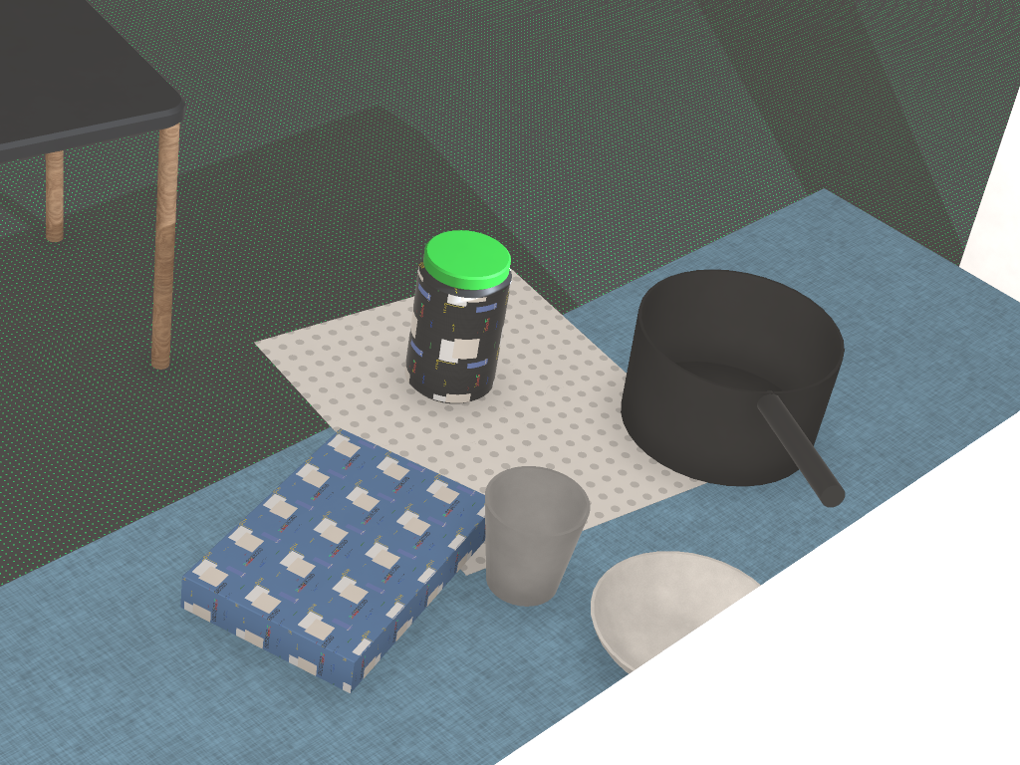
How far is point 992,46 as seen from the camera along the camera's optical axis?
170.04 inches

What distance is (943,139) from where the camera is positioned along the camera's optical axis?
3.939 m

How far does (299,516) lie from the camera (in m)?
1.675

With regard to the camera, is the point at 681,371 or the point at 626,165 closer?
the point at 681,371

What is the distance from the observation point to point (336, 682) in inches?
61.84

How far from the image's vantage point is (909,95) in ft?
13.370

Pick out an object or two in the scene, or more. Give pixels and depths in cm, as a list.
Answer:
- pot (736,353): 198.7 cm
- box (339,559): 164.0 cm

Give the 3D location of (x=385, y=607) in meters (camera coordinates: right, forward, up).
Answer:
(-0.102, 1.602, -0.185)

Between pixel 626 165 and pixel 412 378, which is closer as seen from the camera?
pixel 412 378

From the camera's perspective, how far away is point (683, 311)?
1.950m

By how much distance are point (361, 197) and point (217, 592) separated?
193.8 cm

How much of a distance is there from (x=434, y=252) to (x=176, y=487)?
1077mm

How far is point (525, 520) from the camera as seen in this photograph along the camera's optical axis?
1707mm

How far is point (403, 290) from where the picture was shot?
3.251 meters

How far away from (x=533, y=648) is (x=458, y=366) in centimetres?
32.9

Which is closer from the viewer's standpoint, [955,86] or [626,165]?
[626,165]

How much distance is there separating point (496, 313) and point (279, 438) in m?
1.125

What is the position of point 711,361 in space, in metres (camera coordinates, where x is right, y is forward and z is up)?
(0.207, 1.997, 0.022)
